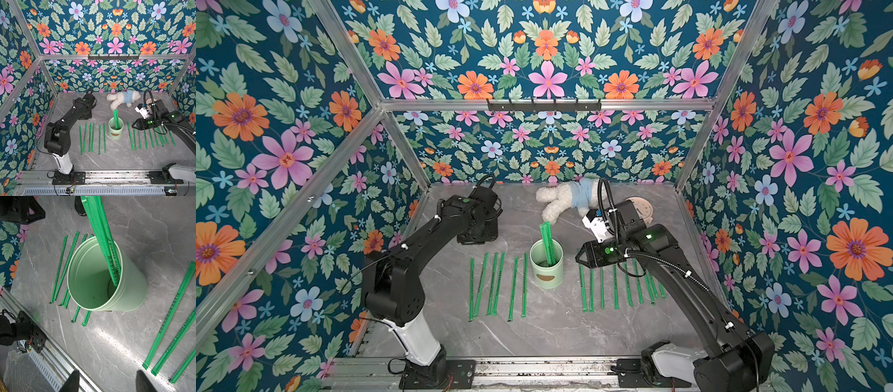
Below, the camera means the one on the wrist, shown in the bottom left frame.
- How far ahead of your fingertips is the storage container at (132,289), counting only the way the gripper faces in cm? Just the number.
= 13.6
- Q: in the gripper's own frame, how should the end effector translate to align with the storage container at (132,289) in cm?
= right: 4.6; up: 1.6
